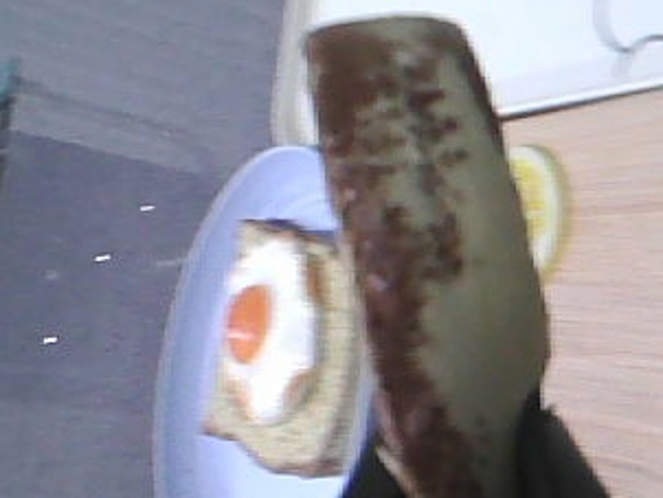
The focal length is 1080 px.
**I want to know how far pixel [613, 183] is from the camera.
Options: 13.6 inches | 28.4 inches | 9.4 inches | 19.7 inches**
13.6 inches

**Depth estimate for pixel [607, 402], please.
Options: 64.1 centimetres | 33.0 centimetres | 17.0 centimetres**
33.0 centimetres

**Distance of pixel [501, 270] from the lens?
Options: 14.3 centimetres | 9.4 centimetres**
9.4 centimetres

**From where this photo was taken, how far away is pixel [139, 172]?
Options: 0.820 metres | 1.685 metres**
0.820 metres

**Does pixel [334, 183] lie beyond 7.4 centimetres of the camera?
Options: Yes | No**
Yes

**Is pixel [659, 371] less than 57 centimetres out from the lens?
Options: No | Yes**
Yes

